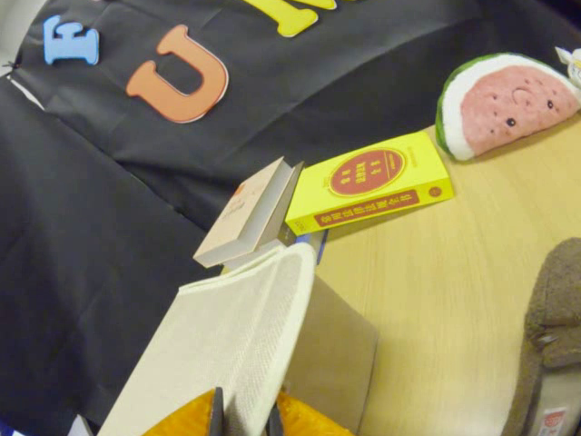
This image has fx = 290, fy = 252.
In the comparison between the point at (58, 292) and the point at (217, 411), the closer to the camera is the point at (217, 411).
In the comparison between the point at (203, 126) and the point at (372, 242), the closer to the camera is the point at (372, 242).
In the comparison between the point at (415, 383) and the point at (407, 334), the closer to the camera is the point at (415, 383).
Measured in 3D, the distance from the point at (217, 411) to the point at (407, 334) is 24 centimeters.
In this image, the depth of the point at (471, 323) is roughly 23 centimeters.
